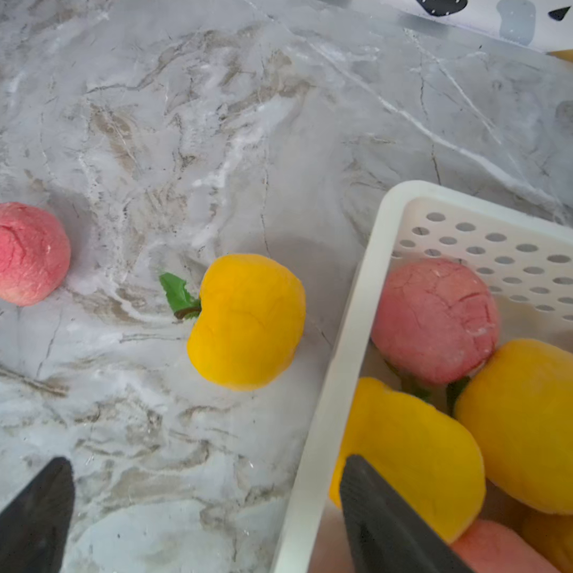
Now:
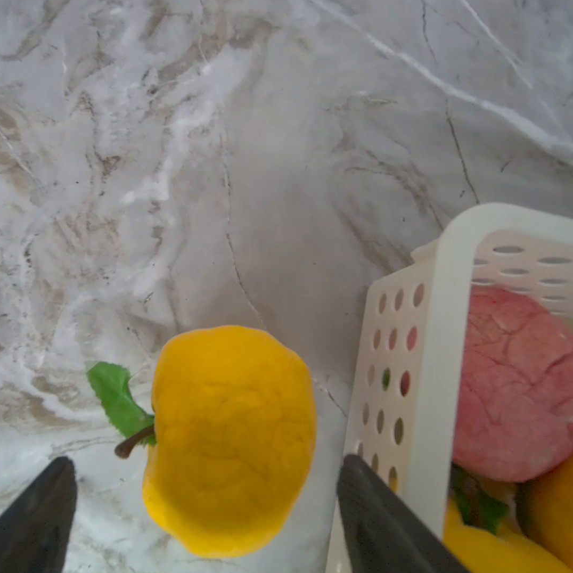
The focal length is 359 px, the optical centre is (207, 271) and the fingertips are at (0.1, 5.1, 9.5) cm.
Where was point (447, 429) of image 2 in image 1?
[371, 309]
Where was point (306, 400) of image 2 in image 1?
[297, 298]
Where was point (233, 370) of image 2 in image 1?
[254, 272]
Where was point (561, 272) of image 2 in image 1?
[475, 240]
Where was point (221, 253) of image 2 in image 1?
[256, 227]
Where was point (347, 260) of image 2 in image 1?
[346, 243]
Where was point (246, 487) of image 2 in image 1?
[254, 332]
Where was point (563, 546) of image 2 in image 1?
[468, 421]
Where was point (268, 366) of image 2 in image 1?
[276, 272]
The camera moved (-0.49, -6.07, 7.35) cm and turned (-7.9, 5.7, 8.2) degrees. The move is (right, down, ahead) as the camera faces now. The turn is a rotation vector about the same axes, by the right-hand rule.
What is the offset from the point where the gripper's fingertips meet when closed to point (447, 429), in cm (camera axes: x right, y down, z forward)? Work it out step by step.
Same point in image 1: (371, 309)
Lens distortion: small
Corrected for the turn = (371, 309) rotated by (7.9, -5.7, -8.2) degrees = (330, 239)
Shift in y = 239 − 429 = -190 px
Pixels from centre = 239 − 271 = -32 px
Depth = (focal length × move down − pixels from centre × move ahead) / shift = (359 × (-6.07) − (-32) × 7.35) / (-190) = (-2179.13 − (-235.2)) / (-190) = -1943.93 / (-190) = 10.2 cm
Right of the camera ≈ 6.8 cm
Down from the camera ≈ 4.2 cm
Offset = (right, down, depth) − fingertips = (6.8, 4.2, 10.2) − (0.1, 5.1, 9.5) = (6.7, -0.9, 0.7) cm
Between the fingers? no
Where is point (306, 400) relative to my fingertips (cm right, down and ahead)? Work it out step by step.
Same point in image 1: (297, 298)
Lens distortion: small
Corrected for the turn = (297, 298) rotated by (7.9, -5.7, -8.2) degrees = (259, 238)
Shift in y = 238 − 400 = -162 px
Pixels from centre = 238 − 271 = -33 px
Depth = (focal length × move down − pixels from centre × move ahead) / shift = (359 × (-6.07) − (-33) × 7.35) / (-162) = (-2179.13 − (-242.55)) / (-162) = -1936.58 / (-162) = 12.0 cm
Right of the camera ≈ 3.3 cm
Down from the camera ≈ 4.0 cm
Offset = (right, down, depth) − fingertips = (3.3, 4.0, 12.0) − (0.1, 5.1, 9.5) = (3.2, -1.1, 2.5) cm
Between the fingers? no
